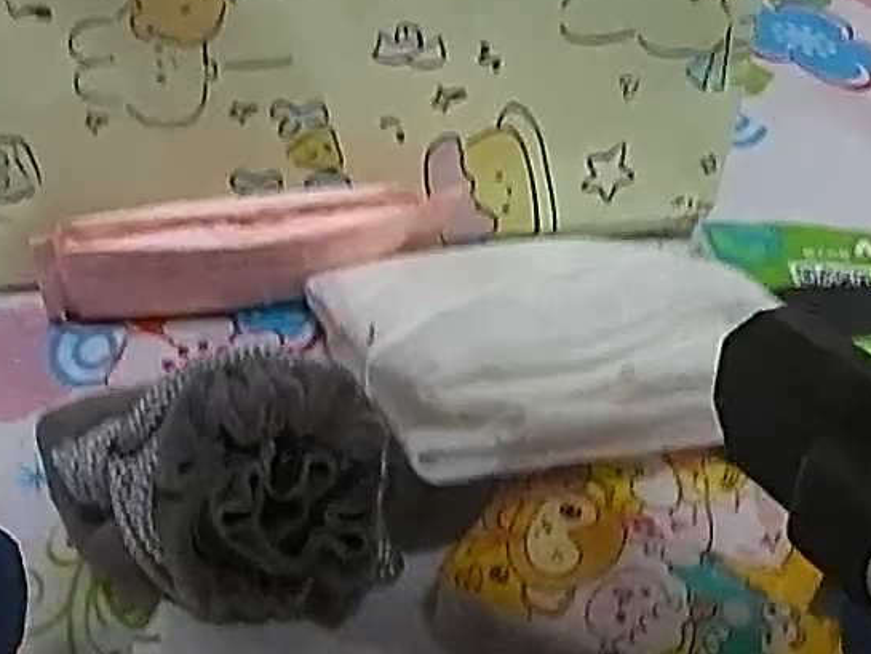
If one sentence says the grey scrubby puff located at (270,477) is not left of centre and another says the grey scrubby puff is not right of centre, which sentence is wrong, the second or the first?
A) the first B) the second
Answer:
A
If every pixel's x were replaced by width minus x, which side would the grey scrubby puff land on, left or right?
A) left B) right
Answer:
B
